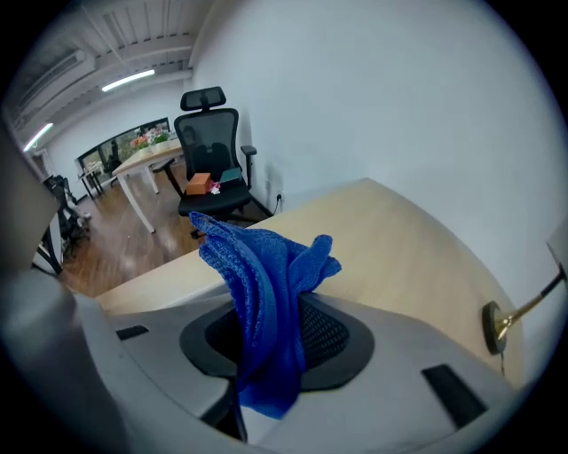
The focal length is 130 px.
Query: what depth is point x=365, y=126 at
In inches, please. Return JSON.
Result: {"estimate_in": 15.4}
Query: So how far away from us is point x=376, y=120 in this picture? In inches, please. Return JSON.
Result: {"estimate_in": 13.7}
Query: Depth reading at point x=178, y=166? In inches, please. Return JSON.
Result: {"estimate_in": 98.0}
